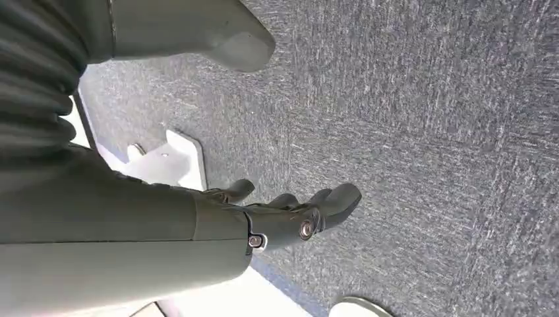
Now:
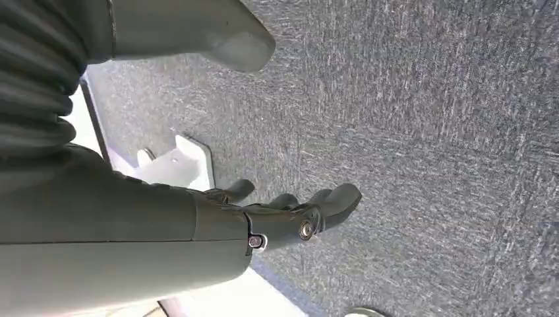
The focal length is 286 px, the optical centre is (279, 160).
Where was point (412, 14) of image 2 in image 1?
[398, 9]
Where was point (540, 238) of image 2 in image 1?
[518, 225]
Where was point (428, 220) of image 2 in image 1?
[415, 210]
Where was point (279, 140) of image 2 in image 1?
[269, 134]
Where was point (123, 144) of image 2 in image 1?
[112, 139]
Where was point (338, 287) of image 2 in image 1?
[329, 277]
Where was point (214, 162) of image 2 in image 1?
[205, 156]
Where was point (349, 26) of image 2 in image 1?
[336, 21]
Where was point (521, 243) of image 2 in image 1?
[500, 230]
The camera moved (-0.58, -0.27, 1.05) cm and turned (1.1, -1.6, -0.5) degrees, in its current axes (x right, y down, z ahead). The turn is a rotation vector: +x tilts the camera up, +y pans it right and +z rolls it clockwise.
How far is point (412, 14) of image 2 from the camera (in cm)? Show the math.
In image 1: (398, 9)
Lens distortion: small
Without the rotation = (398, 9) rotated by (-1.1, 1.6, 0.5) degrees = (408, 15)
Disparity in x = 408 - 412 = -4 px, too small to triangulate
Depth by eye ≈ 57.3 cm
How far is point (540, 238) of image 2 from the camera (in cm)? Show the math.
In image 1: (518, 225)
Lens distortion: small
Without the rotation = (518, 225) rotated by (-1.1, 1.6, 0.5) degrees = (532, 235)
Disparity in x = 532 - 540 = -8 px, too small to triangulate
Depth by eye ≈ 53.7 cm
